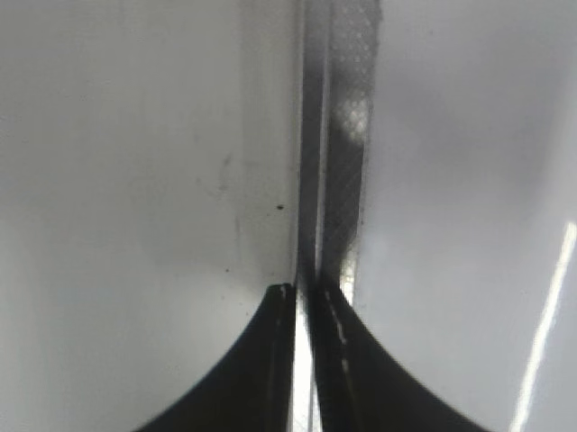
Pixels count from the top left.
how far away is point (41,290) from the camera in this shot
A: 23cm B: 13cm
B: 13cm
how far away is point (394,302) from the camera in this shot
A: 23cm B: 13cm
B: 13cm
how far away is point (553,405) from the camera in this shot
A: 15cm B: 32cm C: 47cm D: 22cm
A: 15cm
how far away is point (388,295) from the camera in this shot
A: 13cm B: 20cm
A: 13cm
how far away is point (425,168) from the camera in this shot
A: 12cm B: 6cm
A: 12cm
